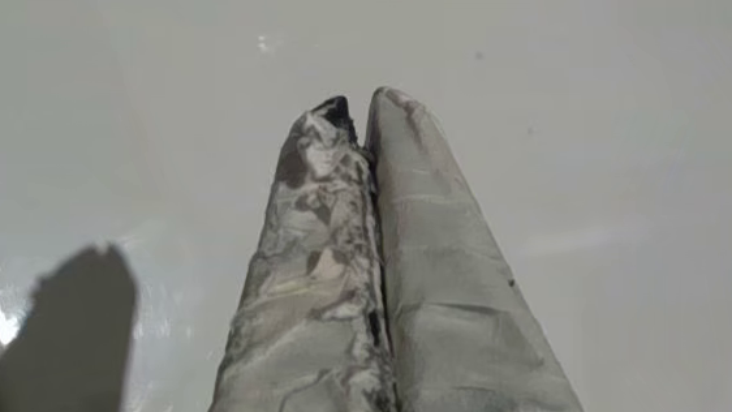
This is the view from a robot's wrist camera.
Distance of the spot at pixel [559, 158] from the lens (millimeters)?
Approx. 365 millimeters
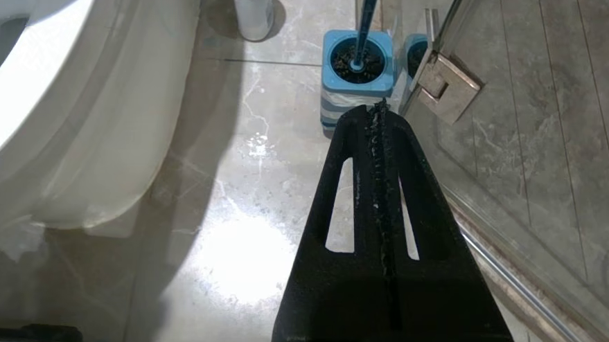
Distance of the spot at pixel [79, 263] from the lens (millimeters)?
Approx. 706 millimeters
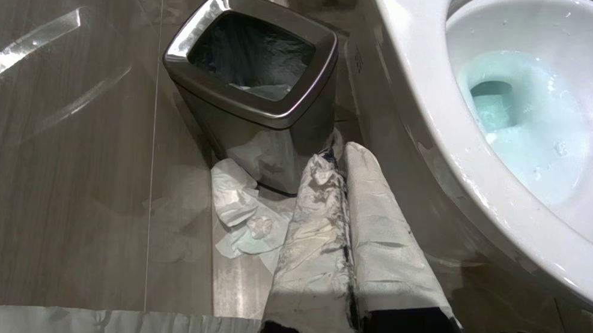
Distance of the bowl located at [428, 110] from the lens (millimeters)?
Approx. 371 millimeters
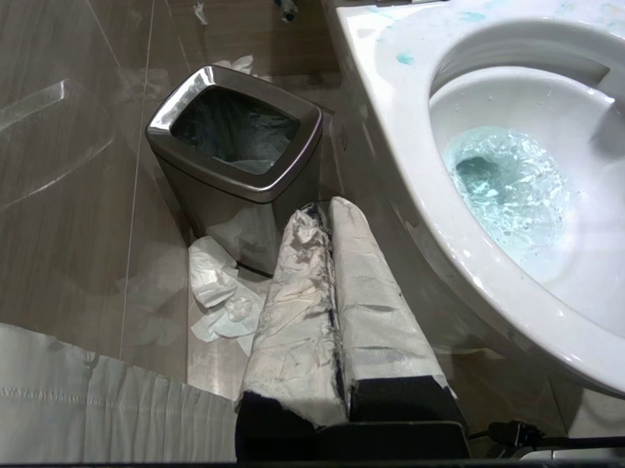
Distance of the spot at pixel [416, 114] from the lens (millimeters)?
Approx. 456 millimeters
